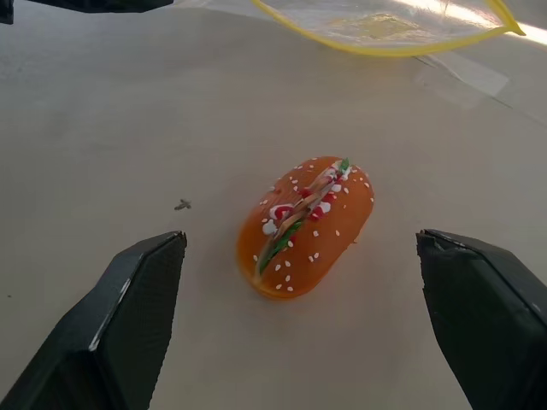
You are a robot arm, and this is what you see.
(1) Is the surface at (463, 252) further back in the scene than the orange snack seen at (308, 224)? Return a boolean.
Solution: False
(2) the surface at (139, 250) further than 0.038 metres from cam
Return a boolean.
Solution: True
(3) How far does the surface at (139, 250) sit from the orange snack seen at (308, 224)? Reply in plain English.
Solution: They're about 0.074 metres apart.
(4) Along the viewing direction, how far away is the surface at (113, 295)? Reply in plain English.
Solution: Around 0.063 metres.
